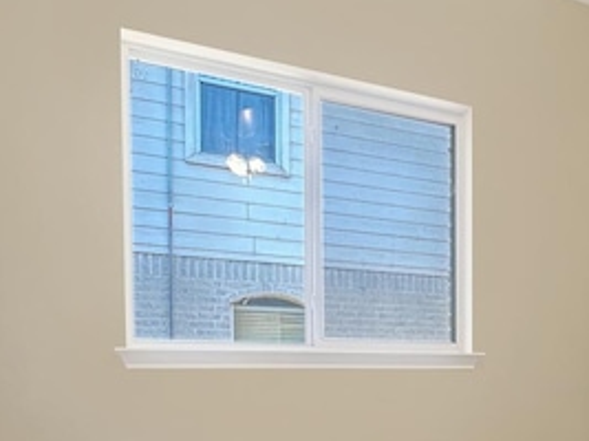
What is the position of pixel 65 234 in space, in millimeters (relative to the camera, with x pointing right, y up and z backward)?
(-774, -75, -2405)

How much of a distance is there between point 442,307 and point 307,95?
115 centimetres

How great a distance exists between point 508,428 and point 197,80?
6.83 feet

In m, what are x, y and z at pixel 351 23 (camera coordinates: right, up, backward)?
(0.28, 0.83, -2.85)

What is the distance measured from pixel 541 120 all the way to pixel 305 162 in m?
1.25

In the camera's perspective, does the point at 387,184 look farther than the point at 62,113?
Yes

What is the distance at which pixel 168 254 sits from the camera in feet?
8.55

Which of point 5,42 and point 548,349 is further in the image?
point 548,349

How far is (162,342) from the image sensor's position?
2.50m

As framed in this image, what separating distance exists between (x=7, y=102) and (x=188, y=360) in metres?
1.07

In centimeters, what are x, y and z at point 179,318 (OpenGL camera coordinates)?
(-43, -41, -257)

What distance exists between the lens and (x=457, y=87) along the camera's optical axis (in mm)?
2965

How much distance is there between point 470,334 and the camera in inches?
111

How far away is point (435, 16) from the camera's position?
297cm

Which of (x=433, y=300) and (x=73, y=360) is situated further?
(x=433, y=300)

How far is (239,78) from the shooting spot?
9.15ft

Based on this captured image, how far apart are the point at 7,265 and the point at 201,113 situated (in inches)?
36.5

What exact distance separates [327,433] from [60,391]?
1005 millimetres

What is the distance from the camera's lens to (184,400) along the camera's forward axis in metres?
2.41

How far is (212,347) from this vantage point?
2.52m

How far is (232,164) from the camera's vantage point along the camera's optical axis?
8.98 ft
